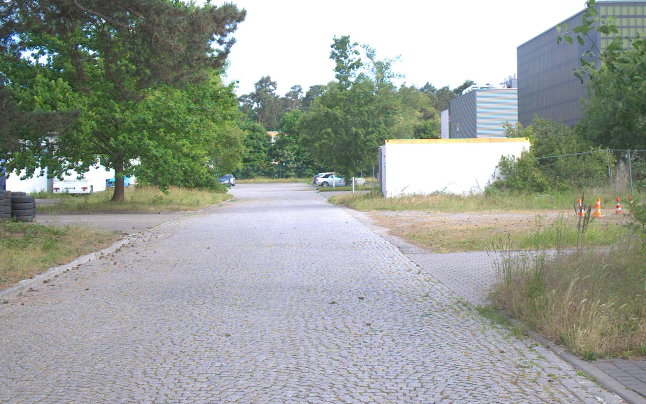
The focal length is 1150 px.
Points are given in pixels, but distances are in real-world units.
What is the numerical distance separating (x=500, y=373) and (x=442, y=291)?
5980 millimetres

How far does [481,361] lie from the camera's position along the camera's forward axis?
31.7 feet

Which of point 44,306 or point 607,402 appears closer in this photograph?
point 607,402

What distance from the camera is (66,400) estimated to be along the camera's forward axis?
8.05m

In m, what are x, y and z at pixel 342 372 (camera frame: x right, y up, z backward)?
(0.16, -1.35, -9.02)

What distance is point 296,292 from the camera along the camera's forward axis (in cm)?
1501

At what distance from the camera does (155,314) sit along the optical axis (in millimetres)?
12880

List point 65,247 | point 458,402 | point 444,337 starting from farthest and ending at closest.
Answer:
point 65,247
point 444,337
point 458,402

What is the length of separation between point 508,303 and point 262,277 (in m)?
4.69

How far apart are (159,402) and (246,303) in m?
6.02

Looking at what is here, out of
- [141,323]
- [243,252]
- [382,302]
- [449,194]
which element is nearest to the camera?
[141,323]

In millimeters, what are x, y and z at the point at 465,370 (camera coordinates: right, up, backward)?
(1161, -1376, -9241)

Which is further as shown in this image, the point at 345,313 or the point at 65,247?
the point at 65,247

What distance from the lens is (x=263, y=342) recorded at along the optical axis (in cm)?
1050

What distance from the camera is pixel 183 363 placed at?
31.2 feet

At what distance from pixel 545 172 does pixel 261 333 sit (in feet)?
122

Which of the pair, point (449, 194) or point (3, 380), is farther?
point (449, 194)

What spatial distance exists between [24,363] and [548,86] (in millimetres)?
71193

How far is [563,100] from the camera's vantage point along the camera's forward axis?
73.9m

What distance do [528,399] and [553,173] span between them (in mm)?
41598

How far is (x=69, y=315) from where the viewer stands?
1312cm

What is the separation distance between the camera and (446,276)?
17227mm

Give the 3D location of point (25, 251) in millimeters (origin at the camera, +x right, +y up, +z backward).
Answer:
(-5255, -948, -20482)
